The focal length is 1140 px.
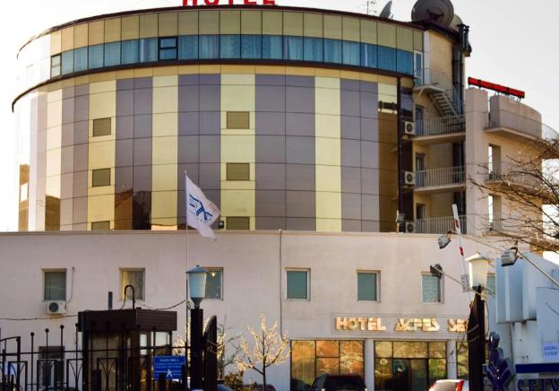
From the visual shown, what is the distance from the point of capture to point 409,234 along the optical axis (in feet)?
183

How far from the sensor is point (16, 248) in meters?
54.8

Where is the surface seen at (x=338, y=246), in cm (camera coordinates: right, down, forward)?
(284, 245, 5510)

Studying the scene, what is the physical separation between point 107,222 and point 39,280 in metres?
7.18

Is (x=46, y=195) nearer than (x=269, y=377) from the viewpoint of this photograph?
No

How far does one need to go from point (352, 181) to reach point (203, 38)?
1097 centimetres

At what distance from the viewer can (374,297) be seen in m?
55.3

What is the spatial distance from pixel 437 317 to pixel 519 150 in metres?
13.2

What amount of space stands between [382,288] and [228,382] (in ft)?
44.7

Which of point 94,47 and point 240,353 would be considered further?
point 94,47

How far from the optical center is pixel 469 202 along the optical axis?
6028 cm

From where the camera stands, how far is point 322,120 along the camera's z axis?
60215mm

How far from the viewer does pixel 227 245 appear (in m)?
54.6

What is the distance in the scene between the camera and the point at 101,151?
6134 cm

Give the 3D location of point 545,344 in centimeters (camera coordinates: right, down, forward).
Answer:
(397, 223, 1692)

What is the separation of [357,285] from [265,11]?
16242 millimetres

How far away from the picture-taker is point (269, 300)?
54.2 metres

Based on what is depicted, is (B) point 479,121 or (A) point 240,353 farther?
(B) point 479,121

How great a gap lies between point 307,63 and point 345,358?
16.0 m

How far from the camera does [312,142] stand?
196ft

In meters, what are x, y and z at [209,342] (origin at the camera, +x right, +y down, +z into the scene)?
(-1.44, 2.99, 23.37)
